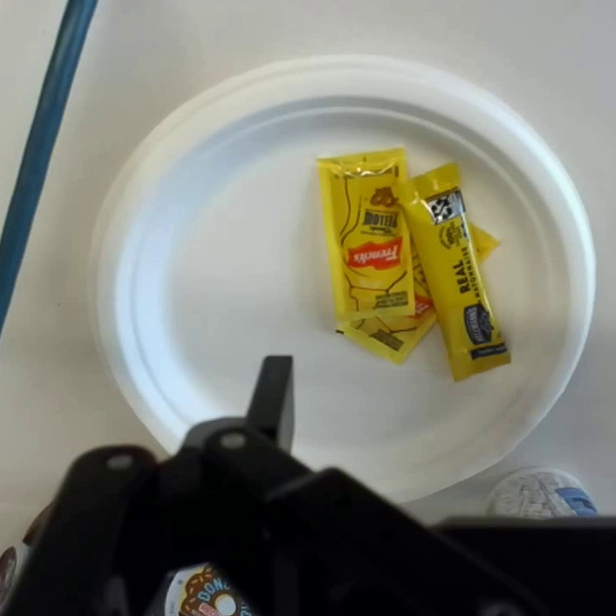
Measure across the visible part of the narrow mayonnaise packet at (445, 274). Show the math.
Real size: about 2.5 cm
Opposite edges: (426, 280), (480, 265)
Apparent size = sqrt((480 - 426)^2 + (280 - 265)^2) = 56 px
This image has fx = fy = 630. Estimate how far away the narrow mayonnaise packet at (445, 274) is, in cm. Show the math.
Depth = focal length * real size / apparent size = 630 * 2.5 / 56 = 28.1 cm
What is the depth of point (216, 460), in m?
0.11
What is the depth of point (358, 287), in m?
0.29
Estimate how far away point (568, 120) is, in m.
0.26
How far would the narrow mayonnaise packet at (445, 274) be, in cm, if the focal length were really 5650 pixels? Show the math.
Depth = focal length * real size / apparent size = 5650 * 2.5 / 56 = 252.2 cm
